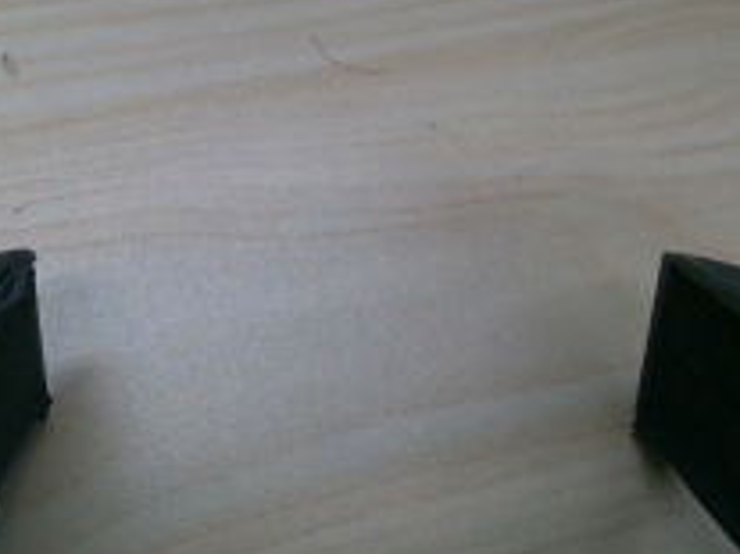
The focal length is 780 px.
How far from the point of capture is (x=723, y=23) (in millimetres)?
142

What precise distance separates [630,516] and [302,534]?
0.040 m

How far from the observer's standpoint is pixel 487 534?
0.317ft

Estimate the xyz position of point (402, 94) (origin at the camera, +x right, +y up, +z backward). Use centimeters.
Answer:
(0.5, 3.0, -12.8)

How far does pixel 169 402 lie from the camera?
0.326ft

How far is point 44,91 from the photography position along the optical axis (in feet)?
0.396

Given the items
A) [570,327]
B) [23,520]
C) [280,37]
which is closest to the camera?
[23,520]

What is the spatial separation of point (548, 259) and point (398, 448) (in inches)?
1.43

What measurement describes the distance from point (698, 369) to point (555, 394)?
0.024 meters

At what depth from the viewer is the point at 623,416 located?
106 mm

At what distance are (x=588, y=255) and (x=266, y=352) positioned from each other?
4.9cm

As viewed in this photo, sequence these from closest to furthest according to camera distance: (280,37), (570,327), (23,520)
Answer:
(23,520)
(570,327)
(280,37)

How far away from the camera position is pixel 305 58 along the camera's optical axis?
0.129 meters

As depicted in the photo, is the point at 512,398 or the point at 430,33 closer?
the point at 512,398

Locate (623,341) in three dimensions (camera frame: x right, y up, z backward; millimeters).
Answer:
(34, -9, -111)

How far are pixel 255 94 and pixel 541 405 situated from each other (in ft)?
0.213

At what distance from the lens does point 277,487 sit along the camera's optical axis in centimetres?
9.6

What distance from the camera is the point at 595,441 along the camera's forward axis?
104 mm

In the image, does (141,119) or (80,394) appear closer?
(80,394)

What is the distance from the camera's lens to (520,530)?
9.7 cm

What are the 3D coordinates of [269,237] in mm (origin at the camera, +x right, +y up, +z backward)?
(-15, 6, -112)

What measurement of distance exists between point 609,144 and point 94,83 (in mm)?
83

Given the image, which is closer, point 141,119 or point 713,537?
point 713,537
